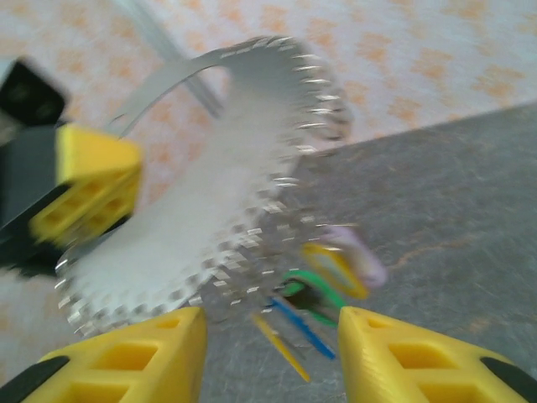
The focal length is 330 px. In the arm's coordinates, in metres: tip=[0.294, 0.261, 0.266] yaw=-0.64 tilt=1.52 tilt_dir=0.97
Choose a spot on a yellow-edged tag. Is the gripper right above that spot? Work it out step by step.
Yellow-edged tag: at (325, 259)
Going straight down, the gripper lands: below the picture
Gap right in the picture ~ 0.005 m
Gap up in the picture ~ 0.059 m
Picture right, in the arm's axes = (cos(yaw), sin(yaw)) = (cos(-0.64), sin(-0.64)) = (0.802, -0.597)
Picture up, in the arm's axes = (-sin(yaw), cos(yaw)) = (0.597, 0.802)
Move = gap right * picture right + gap up * picture up = 0.005 * (0.802, -0.597) + 0.059 * (0.597, 0.802) = (0.039, 0.044) m
New position = tip + move = (0.294, 0.261) + (0.039, 0.044) = (0.333, 0.305) m
Length of the move = sqrt(0.039**2 + 0.044**2) = 0.059 m
Lined up (within 0.02 m)? 0.059 >= 0.02, so no
